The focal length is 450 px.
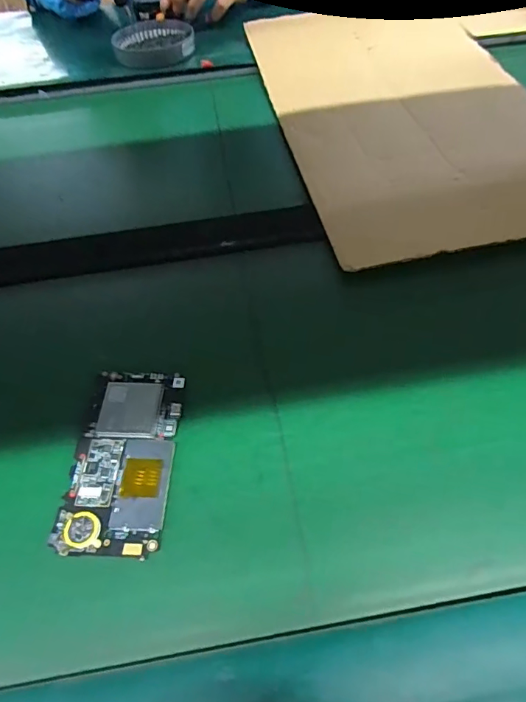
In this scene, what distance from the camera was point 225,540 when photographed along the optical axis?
0.27m

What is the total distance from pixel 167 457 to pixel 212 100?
1.551ft

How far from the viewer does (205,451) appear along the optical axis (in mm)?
299

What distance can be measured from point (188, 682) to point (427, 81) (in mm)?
649

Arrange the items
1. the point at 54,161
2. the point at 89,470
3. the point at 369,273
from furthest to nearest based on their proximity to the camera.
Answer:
the point at 54,161, the point at 369,273, the point at 89,470

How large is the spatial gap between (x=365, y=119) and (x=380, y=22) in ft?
0.76

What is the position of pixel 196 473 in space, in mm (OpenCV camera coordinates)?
(-43, 79, 290)

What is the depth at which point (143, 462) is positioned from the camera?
29.4 centimetres

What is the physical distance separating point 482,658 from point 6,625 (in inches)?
10.15

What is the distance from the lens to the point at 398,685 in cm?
22.1

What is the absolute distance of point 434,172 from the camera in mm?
452

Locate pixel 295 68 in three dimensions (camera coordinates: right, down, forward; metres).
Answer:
(0.042, -0.370, 0.590)

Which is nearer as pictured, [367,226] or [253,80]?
[367,226]

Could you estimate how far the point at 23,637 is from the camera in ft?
0.83

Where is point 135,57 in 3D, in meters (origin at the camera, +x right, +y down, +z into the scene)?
(-0.174, -0.402, 0.618)

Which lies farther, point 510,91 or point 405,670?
point 510,91

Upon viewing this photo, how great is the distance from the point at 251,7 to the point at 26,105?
37.6 centimetres

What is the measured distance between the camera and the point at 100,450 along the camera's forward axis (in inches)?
11.84

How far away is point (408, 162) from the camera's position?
46.5 cm

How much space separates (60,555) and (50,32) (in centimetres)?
84.8

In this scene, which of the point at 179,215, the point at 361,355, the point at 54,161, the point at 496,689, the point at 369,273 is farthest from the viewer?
the point at 179,215

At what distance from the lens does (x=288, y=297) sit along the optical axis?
1.257 ft

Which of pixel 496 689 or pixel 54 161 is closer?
pixel 496 689
